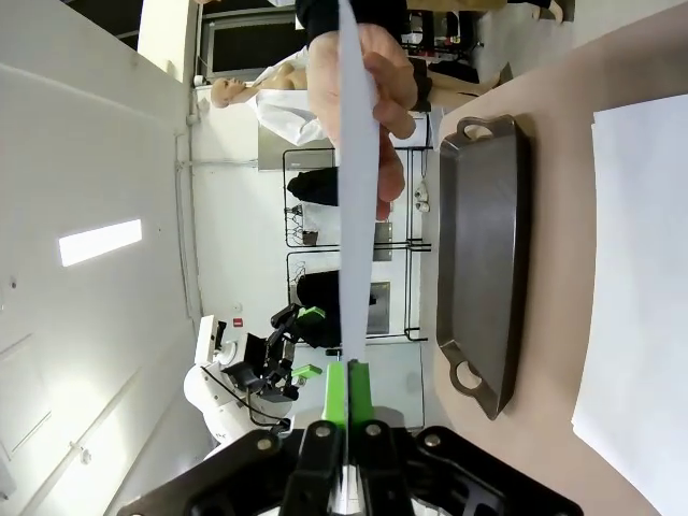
Comparing the surface at column 435, row 354 and the surface at column 210, row 288, the smaller distance from the camera belongs to the surface at column 435, row 354.
The surface at column 435, row 354 and the surface at column 455, row 38 are 2151 mm apart.
The distance from the camera to the surface at column 587, row 454 is 293 mm.
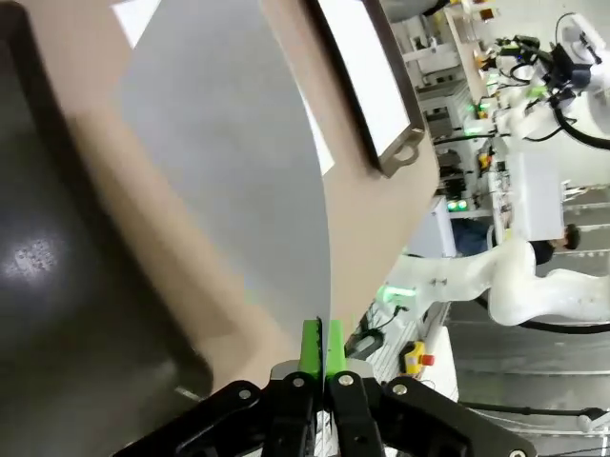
Comparing the surface at column 167, row 351 and the tray near column 57, row 314, the smaller distance from the camera belongs to the tray near column 57, row 314.
The surface at column 133, row 394 and the tray near column 57, row 314 are 97 mm apart.
The distance from the camera to the surface at column 427, row 301 is 851 mm.
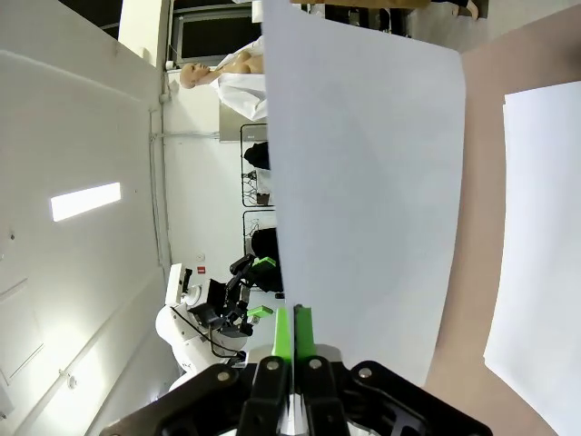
Comparing the surface at column 25, row 363 and the surface at column 103, row 419, the smaller distance from the camera belongs to the surface at column 25, row 363.
The surface at column 39, row 234 and the surface at column 205, row 256 are 2689 mm apart.
The distance from the camera to the surface at column 469, row 321 is 365 mm.
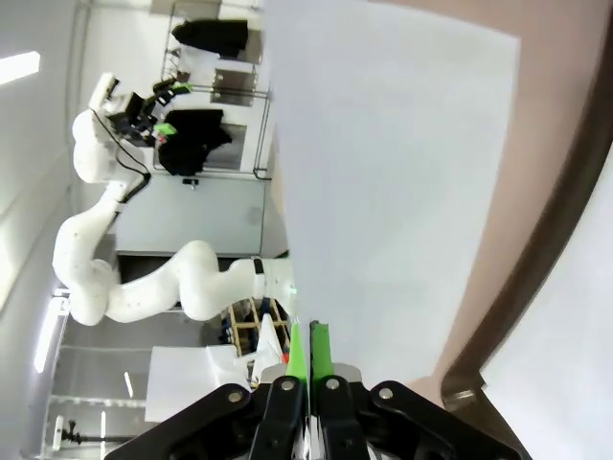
Comparing the surface at column 200, row 168 and the surface at column 23, row 151, the smaller distance from the camera belongs to the surface at column 23, row 151.
The surface at column 23, row 151 and the surface at column 200, row 168 are 2143 mm apart.
The distance from the camera to the surface at column 116, row 246 is 4475 mm.
